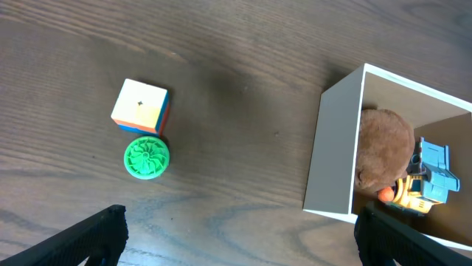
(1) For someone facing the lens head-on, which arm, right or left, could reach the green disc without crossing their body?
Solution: right
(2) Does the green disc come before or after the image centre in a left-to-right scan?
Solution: before
